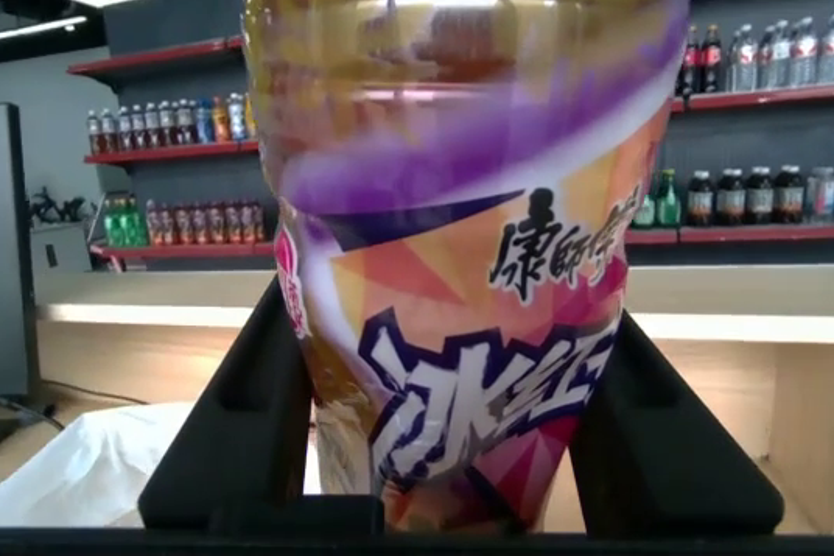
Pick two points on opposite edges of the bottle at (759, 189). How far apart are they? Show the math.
Physical span ≈ 17.3 cm
Edges: (759, 167), (759, 223)
Span in the image = 223 - 167 = 56 px
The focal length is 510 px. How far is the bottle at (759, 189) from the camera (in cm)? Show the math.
Distance from the camera = focal length × physical span / span in the image = 510 × 17.3 / 56 = 157.6 cm
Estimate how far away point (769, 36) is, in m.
1.479
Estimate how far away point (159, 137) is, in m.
1.991
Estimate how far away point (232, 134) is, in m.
1.964
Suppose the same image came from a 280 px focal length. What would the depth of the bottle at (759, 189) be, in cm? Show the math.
Distance from the camera = focal length × physical span / span in the image = 280 × 17.3 / 56 = 86.5 cm
